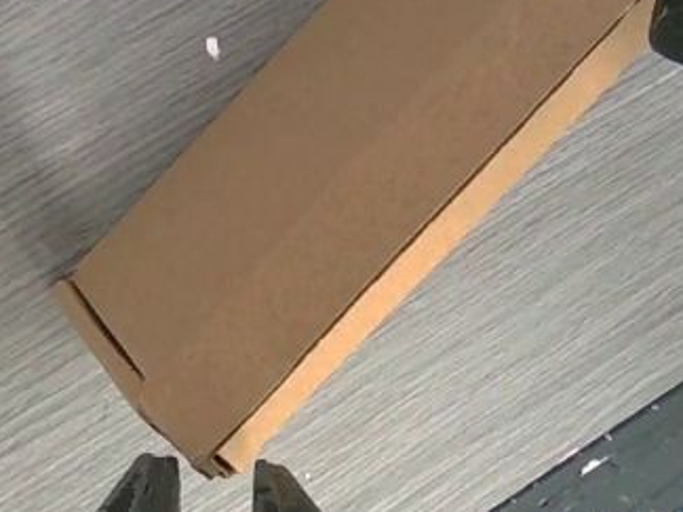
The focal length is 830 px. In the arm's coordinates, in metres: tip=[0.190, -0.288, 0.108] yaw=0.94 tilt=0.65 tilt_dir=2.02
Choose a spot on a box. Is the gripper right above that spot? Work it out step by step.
Box: at (475, 34)
Where the gripper would land: (103, 343)
Offset right in the picture: about 0.055 m
Offset up in the picture: about 0.077 m
Picture right, in the arm's axes = (cos(yaw), sin(yaw)) = (cos(0.94), sin(0.94)) = (0.590, 0.808)
Picture up, in the arm's axes = (-sin(yaw), cos(yaw)) = (-0.808, 0.590)
Move = offset right * picture right + offset up * picture up = 0.055 * (0.590, 0.808) + 0.077 * (-0.808, 0.590) = (-0.030, 0.090) m
Target = tip + move = (0.190, -0.288) + (-0.030, 0.090) = (0.160, -0.198) m
Length of the move = sqrt((-0.030)^2 + 0.090^2) = 0.095 m
Lined up (within 0.02 m)? 0.095 >= 0.02, so no
